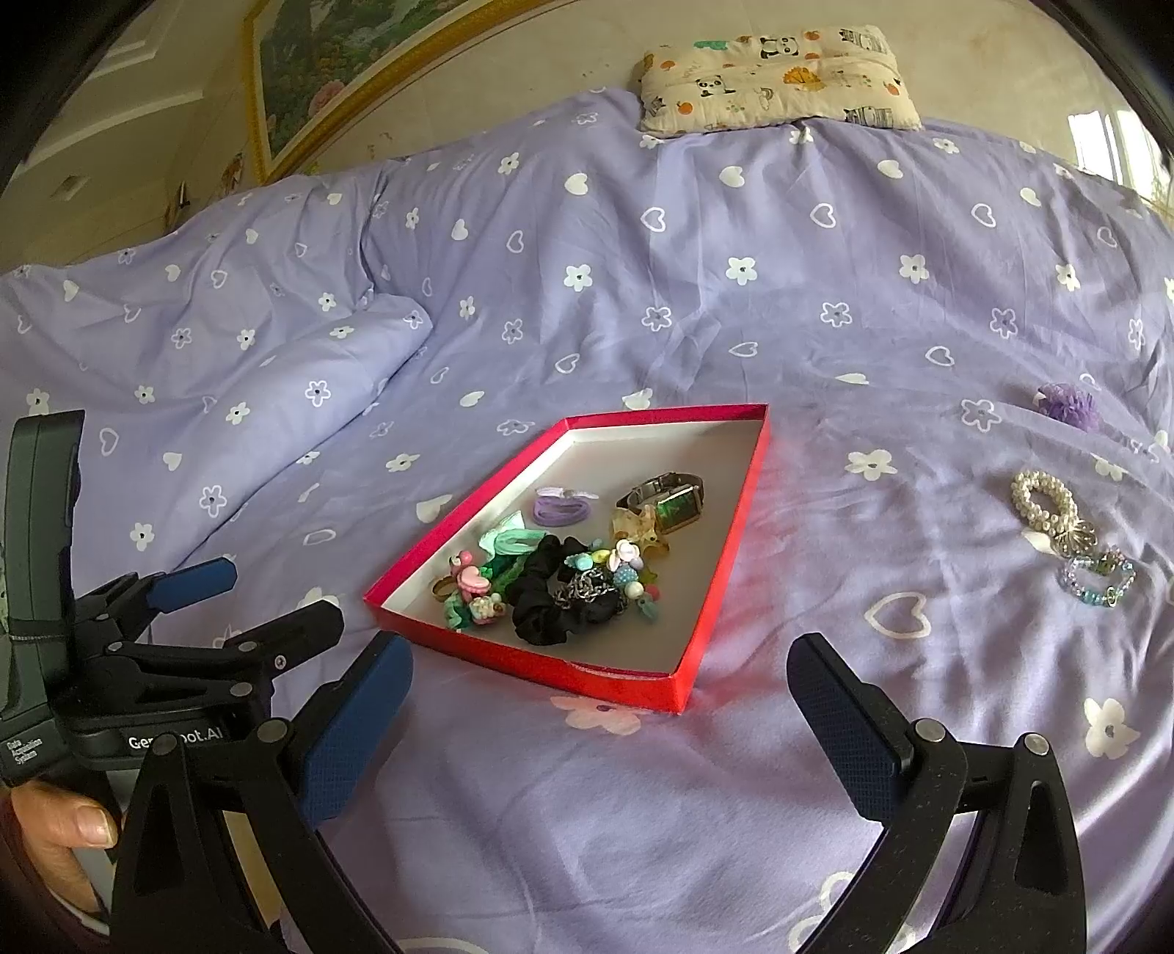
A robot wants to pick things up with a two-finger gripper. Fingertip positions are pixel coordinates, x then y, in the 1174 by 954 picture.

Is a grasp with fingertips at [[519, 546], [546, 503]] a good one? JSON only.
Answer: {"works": false, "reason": "finger_hits_object"}

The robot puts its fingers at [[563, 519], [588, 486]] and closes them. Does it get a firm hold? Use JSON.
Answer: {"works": true}

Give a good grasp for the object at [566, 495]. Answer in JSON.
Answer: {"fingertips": [[550, 520], [580, 482]]}

